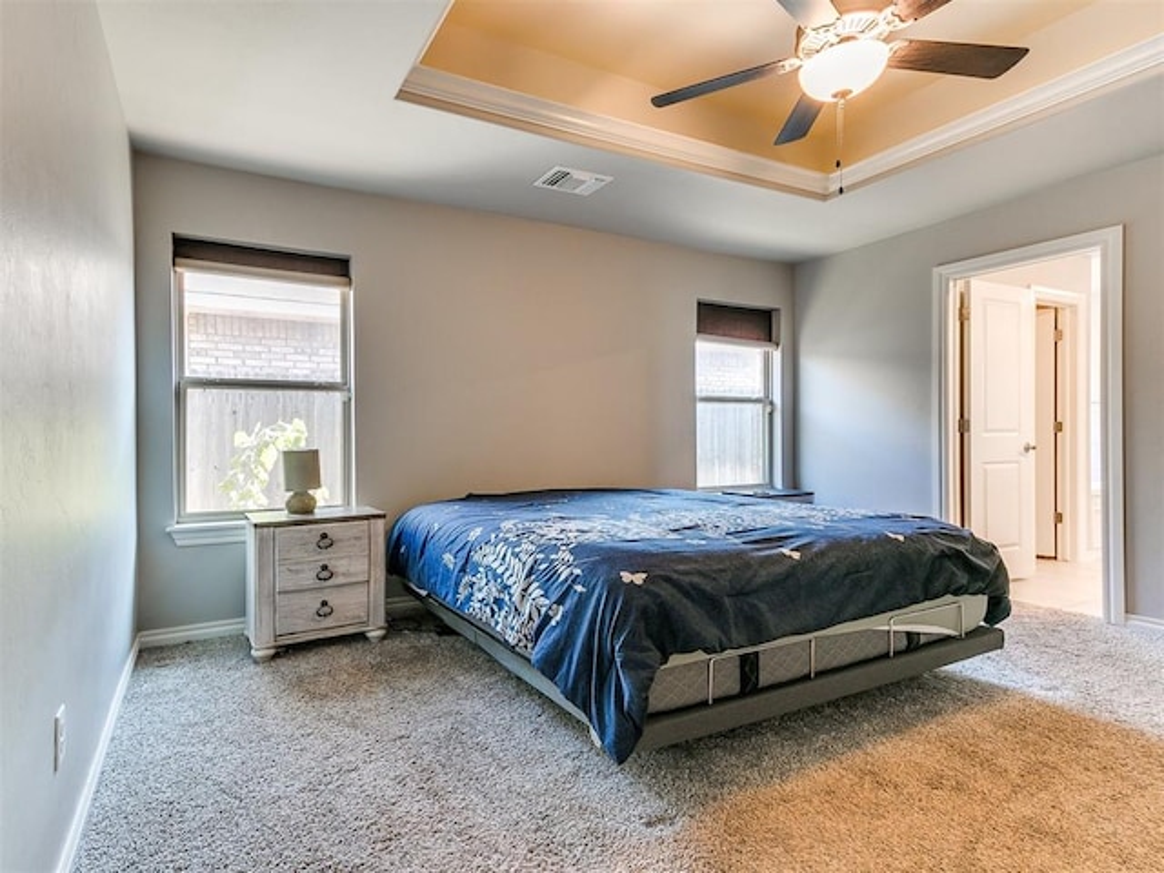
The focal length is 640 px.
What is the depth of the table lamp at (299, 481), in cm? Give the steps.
Edge pixels: (299, 448), (303, 515)
Real span ≈ 32.6 cm
Span in the image = √((303 − 299)² + (515 − 448)²) = 67 px
Depth = focal length × real span ÷ span in the image = 640 × 32.6 ÷ 67 = 311.4 cm
